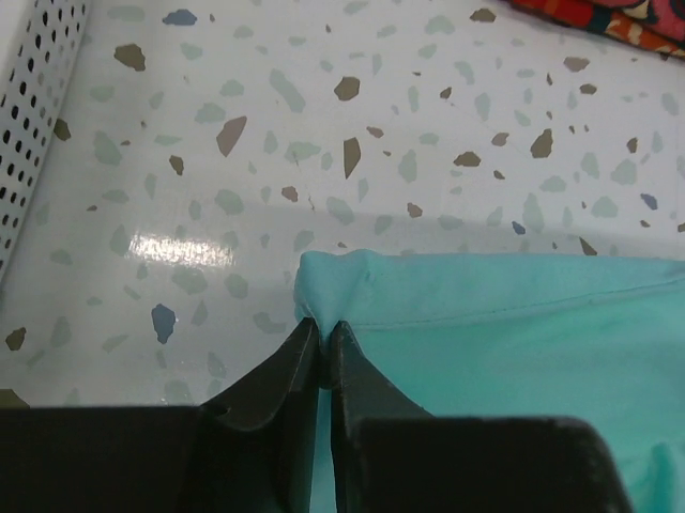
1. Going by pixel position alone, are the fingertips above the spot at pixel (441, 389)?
Yes.
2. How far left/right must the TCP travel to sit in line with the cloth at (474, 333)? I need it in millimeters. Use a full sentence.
The sideways correction needed to align the end effector with the cloth at (474, 333) is 81 mm to the right.
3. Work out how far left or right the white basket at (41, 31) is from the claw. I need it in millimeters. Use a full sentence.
The TCP must translate sideways to align with the white basket at (41, 31), by 128 mm to the left.
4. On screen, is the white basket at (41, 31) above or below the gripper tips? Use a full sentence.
The white basket at (41, 31) appears above the gripper tips in the photo.
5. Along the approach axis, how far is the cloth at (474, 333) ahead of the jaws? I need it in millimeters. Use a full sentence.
The along-axis distance from the fingertips to the cloth at (474, 333) works out to 48 mm.
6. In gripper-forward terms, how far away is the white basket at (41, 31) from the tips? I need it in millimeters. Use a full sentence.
Ignoring sideways offset, the white basket at (41, 31) is ahead of the fingertips along the gripper's axis by 118 mm.
